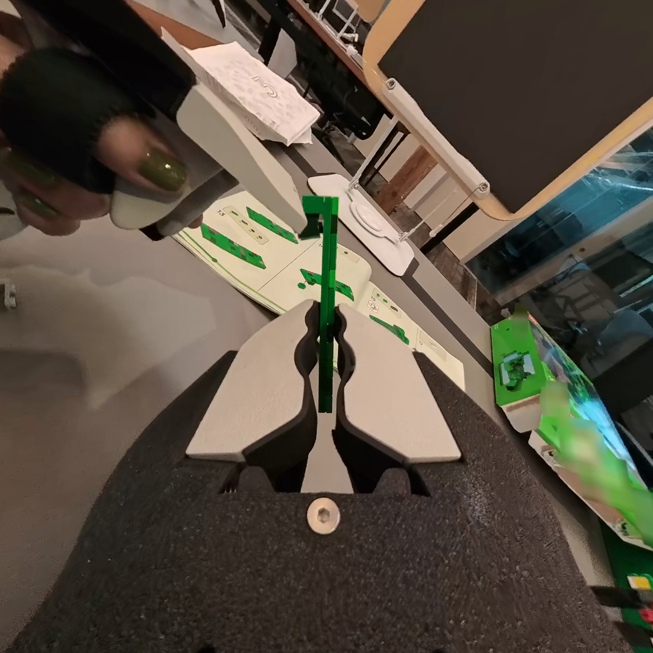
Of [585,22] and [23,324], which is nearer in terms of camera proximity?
[23,324]

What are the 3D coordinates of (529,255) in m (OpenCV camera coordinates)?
(2.466, -0.858, 3.330)

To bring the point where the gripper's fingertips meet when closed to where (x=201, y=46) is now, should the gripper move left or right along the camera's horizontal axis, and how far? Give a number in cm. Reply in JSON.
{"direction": "left", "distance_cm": 20.9}

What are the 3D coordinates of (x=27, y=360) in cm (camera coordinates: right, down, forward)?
(-14.9, 1.7, 13.7)

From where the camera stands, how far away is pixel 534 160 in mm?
372

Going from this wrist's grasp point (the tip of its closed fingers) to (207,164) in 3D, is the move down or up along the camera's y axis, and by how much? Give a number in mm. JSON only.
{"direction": "up", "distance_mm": 52}

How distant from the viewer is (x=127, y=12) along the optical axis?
0.073 m

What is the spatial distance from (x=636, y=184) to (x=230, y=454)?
176.38 inches

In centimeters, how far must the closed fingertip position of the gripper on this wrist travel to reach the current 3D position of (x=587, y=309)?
399.2

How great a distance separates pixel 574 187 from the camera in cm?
292.5

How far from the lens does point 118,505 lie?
0.177 ft

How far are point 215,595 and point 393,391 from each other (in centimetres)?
5.7

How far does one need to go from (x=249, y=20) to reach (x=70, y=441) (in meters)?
5.409

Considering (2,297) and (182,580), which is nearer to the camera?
(182,580)

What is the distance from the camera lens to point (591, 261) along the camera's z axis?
3.145 metres

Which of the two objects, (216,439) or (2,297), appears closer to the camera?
(216,439)

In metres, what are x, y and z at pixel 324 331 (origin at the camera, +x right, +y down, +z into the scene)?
(-0.001, 0.002, 0.123)

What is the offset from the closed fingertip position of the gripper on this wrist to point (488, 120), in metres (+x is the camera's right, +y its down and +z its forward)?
(0.217, -0.267, 0.225)

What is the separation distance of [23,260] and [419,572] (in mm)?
236

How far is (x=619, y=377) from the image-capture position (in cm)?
83.5

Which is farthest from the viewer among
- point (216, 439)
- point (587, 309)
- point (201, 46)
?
point (587, 309)

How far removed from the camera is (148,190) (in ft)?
0.341

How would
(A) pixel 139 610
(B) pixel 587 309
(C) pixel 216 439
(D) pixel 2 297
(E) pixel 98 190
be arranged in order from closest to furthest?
(A) pixel 139 610 < (C) pixel 216 439 < (E) pixel 98 190 < (D) pixel 2 297 < (B) pixel 587 309

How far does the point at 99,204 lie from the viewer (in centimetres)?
12.2

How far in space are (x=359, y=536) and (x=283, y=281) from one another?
0.244 m

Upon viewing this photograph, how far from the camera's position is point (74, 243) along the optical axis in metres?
0.181

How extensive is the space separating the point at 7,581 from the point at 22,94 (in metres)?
0.163
